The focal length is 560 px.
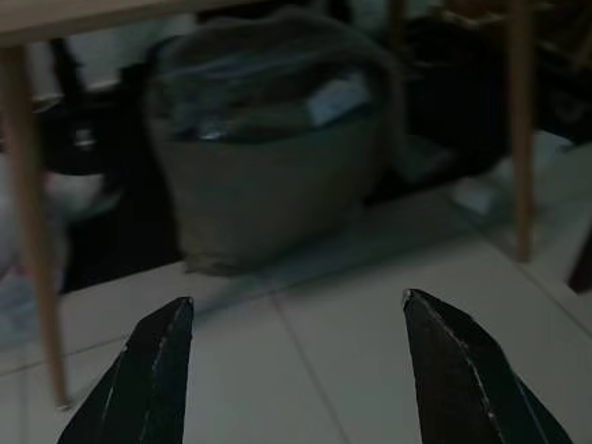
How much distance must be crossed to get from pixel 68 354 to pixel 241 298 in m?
0.354

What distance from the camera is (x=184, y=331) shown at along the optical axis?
9.7 centimetres

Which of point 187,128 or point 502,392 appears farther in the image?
point 187,128

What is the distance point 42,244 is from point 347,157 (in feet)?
1.783

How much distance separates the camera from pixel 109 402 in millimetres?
76

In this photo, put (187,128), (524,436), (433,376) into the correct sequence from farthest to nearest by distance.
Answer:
1. (187,128)
2. (433,376)
3. (524,436)

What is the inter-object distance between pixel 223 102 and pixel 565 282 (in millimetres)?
754

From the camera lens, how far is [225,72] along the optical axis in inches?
40.27

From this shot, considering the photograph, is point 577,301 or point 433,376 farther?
point 577,301

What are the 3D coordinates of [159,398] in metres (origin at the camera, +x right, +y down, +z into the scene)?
(-0.020, 0.026, 0.079)

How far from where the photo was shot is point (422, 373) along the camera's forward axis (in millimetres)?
99

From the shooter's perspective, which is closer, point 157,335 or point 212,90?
point 157,335

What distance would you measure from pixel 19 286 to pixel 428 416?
45.24 inches

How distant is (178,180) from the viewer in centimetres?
104.3

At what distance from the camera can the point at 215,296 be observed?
113.2 centimetres

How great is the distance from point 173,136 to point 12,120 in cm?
31.0

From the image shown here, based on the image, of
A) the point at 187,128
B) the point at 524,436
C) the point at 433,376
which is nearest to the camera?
the point at 524,436

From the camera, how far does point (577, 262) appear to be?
42.77 inches

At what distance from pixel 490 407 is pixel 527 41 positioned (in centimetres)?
99.6

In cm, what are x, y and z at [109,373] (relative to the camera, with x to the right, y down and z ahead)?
(-3.0, 2.4, 8.5)

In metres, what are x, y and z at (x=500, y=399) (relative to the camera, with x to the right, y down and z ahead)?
(0.029, 0.025, 0.079)

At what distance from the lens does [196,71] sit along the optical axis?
102.7 cm

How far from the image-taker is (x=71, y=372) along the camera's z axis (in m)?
0.999
